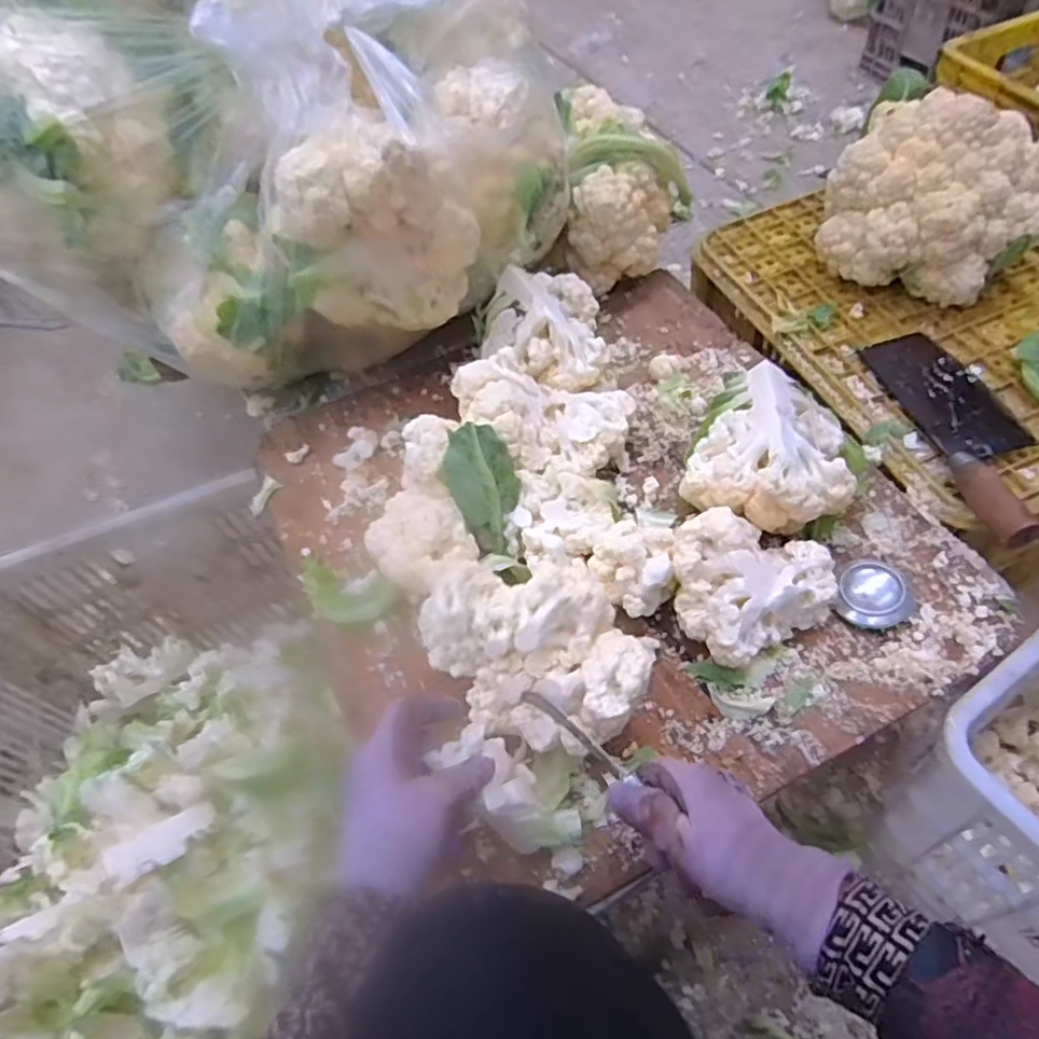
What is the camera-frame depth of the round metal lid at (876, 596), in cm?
54.0
